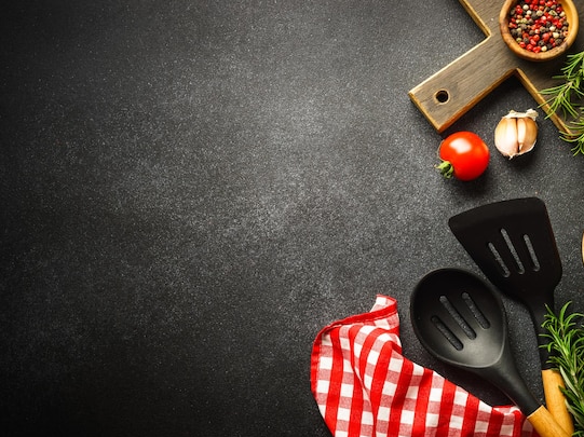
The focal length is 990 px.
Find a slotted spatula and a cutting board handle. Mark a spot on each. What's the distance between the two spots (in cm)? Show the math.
Slotted spatula: at (519, 269), depth ≈ 88.7 cm
Cutting board handle: at (464, 82), depth ≈ 90.1 cm
Gap in the image plane ≈ 17.5 cm
Depth gap = 90.1 - 88.7 = 1.4 cm
Distance = √(gap in the image plane² + depth gap²) = √(17.5² + 1.4²) = 17.6 cm
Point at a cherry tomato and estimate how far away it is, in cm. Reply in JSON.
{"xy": [463, 155], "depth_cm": 88.2}
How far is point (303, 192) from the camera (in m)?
0.920
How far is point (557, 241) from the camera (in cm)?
90.8
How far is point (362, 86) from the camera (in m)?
0.924
